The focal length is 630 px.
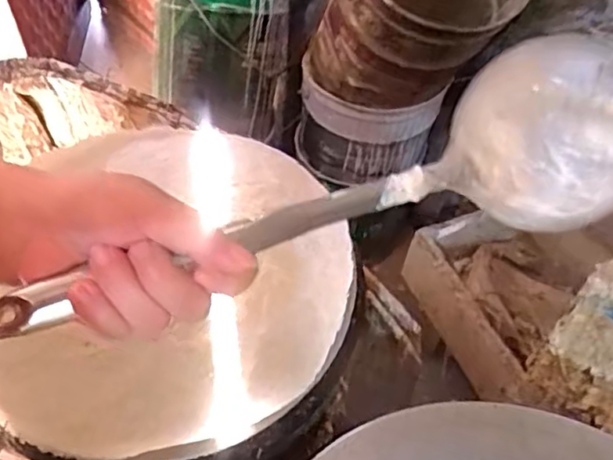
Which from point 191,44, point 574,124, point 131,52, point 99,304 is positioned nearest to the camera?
point 99,304

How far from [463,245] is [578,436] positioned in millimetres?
995

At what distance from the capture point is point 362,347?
0.870m

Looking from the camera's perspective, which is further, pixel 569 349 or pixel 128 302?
pixel 569 349

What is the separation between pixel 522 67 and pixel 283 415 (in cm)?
31.3

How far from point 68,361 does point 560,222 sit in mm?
397

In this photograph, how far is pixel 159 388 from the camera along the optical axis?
51.5 cm

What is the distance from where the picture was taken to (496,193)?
0.366 metres

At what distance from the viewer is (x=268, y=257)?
0.601 metres

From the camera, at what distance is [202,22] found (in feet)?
4.212

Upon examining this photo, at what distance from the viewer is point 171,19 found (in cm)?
132.1

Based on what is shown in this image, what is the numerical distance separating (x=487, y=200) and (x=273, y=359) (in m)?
0.249

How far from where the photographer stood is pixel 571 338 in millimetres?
680

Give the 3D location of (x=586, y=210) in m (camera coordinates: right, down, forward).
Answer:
(0.141, -0.008, 0.345)

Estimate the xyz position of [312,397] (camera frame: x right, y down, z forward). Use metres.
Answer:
(0.005, 0.144, 0.531)

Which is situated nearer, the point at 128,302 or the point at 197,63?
the point at 128,302

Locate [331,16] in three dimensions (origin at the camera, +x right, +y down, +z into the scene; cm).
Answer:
(3.8, -37.4, 116.8)

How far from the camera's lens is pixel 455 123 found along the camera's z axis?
0.364m

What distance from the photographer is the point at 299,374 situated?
52.5 centimetres

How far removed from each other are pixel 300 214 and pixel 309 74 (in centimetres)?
105.6

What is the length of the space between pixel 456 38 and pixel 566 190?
765mm

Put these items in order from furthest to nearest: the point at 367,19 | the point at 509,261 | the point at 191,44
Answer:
the point at 509,261
the point at 191,44
the point at 367,19

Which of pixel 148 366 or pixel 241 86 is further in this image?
pixel 241 86
